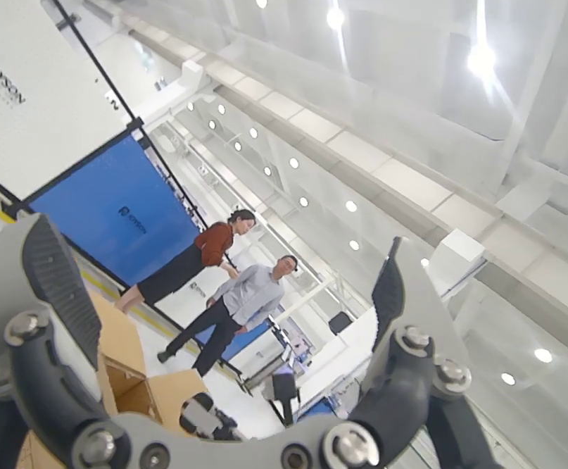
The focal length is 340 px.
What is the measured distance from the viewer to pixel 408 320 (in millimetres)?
100

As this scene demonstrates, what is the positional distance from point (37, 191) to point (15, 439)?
273.9 cm

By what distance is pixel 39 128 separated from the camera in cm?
194.8

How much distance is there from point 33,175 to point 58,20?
3.415 ft

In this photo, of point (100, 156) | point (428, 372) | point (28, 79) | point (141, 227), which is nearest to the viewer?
point (428, 372)

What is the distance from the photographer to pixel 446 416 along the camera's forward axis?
83 mm

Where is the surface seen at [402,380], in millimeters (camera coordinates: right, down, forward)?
(26, 32, 78)

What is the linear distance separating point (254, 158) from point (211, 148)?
84.7 centimetres

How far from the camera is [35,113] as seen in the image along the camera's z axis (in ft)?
6.180

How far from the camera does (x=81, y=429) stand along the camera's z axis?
0.192 ft

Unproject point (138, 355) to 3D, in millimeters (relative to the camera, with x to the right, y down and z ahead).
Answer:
(-284, 241, 632)

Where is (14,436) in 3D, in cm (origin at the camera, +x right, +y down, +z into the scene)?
(-6.2, 4.7, 6.7)

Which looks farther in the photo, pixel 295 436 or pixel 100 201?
pixel 100 201

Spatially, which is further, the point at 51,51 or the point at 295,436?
the point at 51,51

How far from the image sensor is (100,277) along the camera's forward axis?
2937 millimetres

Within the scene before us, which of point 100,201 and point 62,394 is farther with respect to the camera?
point 100,201

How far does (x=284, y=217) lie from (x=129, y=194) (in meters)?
4.006

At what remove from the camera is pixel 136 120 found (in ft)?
7.790

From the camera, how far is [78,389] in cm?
6.3

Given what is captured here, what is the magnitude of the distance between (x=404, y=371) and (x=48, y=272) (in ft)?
0.305

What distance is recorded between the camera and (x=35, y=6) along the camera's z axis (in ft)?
5.198

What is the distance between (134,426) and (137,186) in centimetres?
292.2

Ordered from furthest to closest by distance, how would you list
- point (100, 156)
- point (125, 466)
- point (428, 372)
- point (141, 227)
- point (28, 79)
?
point (141, 227)
point (100, 156)
point (28, 79)
point (428, 372)
point (125, 466)
